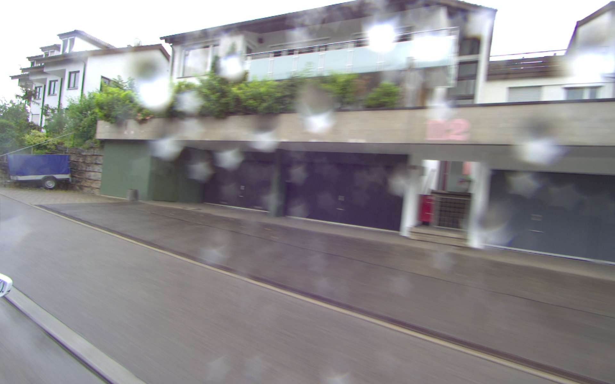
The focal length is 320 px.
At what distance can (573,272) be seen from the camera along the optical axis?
262 inches

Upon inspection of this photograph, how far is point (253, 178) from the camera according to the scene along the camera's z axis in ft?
45.9

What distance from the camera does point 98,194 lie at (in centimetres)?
1517

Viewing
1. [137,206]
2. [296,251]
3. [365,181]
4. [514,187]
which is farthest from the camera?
[137,206]

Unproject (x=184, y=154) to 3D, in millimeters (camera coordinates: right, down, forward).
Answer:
(-5669, -2049, 14456)

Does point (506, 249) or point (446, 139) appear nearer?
point (446, 139)

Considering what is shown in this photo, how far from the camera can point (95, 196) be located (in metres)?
14.4

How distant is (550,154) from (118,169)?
16069 millimetres

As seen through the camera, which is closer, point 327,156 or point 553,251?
point 553,251

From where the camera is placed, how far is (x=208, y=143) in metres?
12.4

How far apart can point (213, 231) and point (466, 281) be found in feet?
19.3

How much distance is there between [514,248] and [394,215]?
3.45 metres

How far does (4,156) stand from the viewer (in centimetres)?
1650

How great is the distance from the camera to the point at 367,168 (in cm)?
1104

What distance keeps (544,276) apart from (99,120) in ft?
63.6

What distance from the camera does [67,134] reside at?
2040 centimetres

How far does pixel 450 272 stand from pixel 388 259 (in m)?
1.21

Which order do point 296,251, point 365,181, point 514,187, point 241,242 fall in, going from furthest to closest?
point 365,181 → point 514,187 → point 241,242 → point 296,251

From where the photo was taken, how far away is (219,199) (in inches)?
583

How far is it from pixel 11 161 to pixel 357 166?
1595cm

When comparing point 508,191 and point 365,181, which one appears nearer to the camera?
point 508,191

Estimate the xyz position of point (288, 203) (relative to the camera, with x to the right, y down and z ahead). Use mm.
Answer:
(-817, 120, 12408)

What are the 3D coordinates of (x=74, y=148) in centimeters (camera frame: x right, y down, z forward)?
(-1283, -277, 1732)
